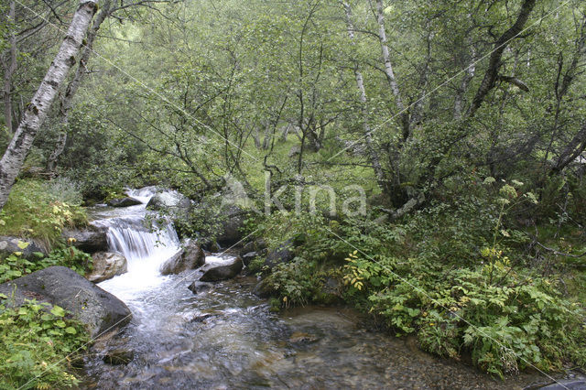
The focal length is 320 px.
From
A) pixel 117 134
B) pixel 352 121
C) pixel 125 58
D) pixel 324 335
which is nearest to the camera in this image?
pixel 324 335

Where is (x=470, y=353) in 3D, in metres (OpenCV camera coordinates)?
(2.73, 2.44, 4.94)

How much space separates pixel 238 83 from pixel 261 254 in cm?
530

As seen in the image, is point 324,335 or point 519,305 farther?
point 324,335

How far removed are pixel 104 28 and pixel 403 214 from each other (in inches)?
514

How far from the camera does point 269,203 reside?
26.5 ft

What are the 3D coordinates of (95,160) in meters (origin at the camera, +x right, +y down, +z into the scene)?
(-10.03, -1.75, 16.33)

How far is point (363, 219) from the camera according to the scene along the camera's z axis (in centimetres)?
880

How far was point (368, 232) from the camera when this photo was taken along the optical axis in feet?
26.5

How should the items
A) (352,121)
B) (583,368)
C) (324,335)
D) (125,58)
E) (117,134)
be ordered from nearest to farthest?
1. (583,368)
2. (324,335)
3. (117,134)
4. (352,121)
5. (125,58)

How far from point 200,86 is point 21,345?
5.79m

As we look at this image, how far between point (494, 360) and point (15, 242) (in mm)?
9513

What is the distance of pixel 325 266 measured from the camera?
7.91 metres

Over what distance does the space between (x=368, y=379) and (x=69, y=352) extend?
4.72 meters

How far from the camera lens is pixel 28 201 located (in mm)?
8320

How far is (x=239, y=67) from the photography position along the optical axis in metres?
9.20

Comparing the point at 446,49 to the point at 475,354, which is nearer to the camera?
the point at 475,354

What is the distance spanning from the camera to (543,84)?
871 centimetres

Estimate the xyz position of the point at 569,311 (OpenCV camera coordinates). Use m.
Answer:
(4.18, 1.76, 4.85)

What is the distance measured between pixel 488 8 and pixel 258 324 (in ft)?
29.6

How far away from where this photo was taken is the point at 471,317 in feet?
17.0

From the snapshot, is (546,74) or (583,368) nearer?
(583,368)

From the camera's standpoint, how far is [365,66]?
11.2 meters
